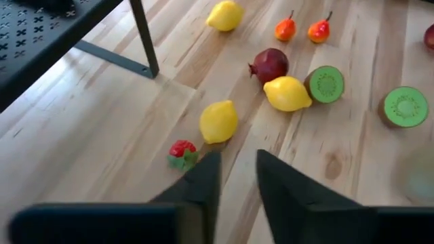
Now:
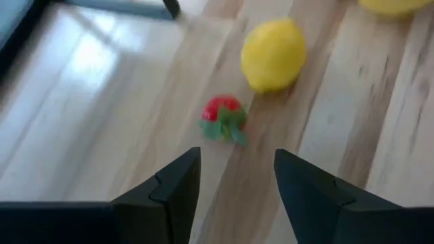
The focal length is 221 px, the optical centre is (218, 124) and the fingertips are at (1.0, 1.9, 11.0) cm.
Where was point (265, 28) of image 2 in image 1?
[216, 105]
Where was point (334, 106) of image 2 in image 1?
[249, 156]
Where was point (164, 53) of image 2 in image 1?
[142, 101]
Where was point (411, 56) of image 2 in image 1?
[289, 134]
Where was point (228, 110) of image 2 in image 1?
[189, 152]
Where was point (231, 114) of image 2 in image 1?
[191, 154]
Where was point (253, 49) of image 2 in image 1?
[208, 116]
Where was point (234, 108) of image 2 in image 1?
[193, 150]
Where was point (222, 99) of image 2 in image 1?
[186, 144]
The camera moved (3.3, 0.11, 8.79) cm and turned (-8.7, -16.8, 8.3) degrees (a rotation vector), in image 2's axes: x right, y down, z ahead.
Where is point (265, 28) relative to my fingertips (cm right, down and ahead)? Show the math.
Match in image 1: (216, 105)
Lens distortion: small
With the camera's turn undone = (216, 105) rotated by (8.7, 16.8, -8.3) degrees = (278, 64)
Disparity in y = 64 - 28 = 36 px
Pixels from centre = 64 - 124 = -60 px
Depth = (focal length * move down - pixels from centre * move ahead) / disparity = (221 * 0.11 - (-60) * 8.79) / 36 = (24.31 - (-527.4)) / 36 = 551.71 / 36 = 15.3 cm
Right of the camera = (x - centre x) * depth / focal length = (265 - 218) * 15.3 / 221 = 3.3 cm
Down from the camera = (y - centre y) * depth / focal length = (28 - 124) * 15.3 / 221 = -6.6 cm
Offset = (right, down, depth) - fingertips = (3.3, -6.6, 15.3) - (1.0, 1.9, 11.0) = (2.3, -8.5, 4.3) cm
Between the fingers? no
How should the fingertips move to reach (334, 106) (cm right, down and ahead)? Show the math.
Match in image 1: (249, 156)
Lens distortion: small
With the camera's turn undone = (249, 156) rotated by (8.7, 16.8, -8.3) degrees = (322, 113)
Disparity in x = 322 - 334 = -12 px
Pixels from centre = 322 - 218 = 104 px
Depth = (focal length * move right - pixels from centre * move ahead) / disparity = (221 * 3.3 - 104 * 8.79) / (-12) = (729.3 - 914.16) / (-12) = -184.86 / (-12) = 15.4 cm
Right of the camera = (x - centre x) * depth / focal length = (334 - 218) * 15.4 / 221 = 8.1 cm
Down from the camera = (y - centre y) * depth / focal length = (106 - 124) * 15.4 / 221 = -1.3 cm
Offset = (right, down, depth) - fingertips = (8.1, -1.3, 15.4) - (1.0, 1.9, 11.0) = (7.1, -3.2, 4.4) cm
Between the fingers? no
